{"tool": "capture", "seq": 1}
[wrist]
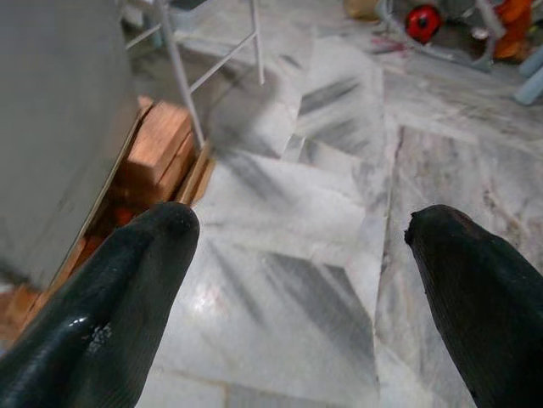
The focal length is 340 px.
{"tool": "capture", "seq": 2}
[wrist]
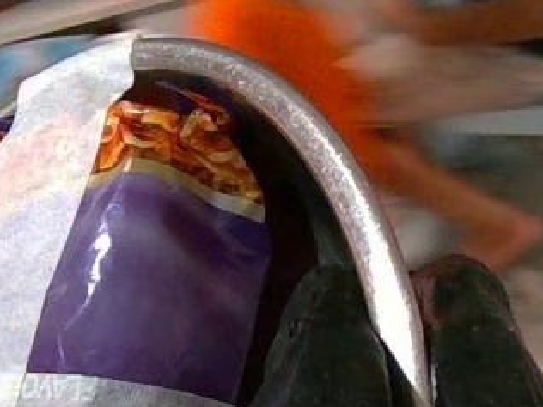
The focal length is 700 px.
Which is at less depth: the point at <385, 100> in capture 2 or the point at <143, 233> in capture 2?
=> the point at <143, 233> in capture 2
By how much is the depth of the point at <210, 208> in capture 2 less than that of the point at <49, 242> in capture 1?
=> 39.7 cm
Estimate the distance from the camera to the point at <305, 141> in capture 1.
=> 111.6 cm
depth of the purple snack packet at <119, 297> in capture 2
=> 9.9 cm
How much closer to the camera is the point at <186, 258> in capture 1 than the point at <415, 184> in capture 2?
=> 90.3 cm
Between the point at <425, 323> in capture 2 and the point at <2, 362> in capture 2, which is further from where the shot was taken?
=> the point at <2, 362> in capture 2
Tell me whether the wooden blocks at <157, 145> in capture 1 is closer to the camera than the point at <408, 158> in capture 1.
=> yes
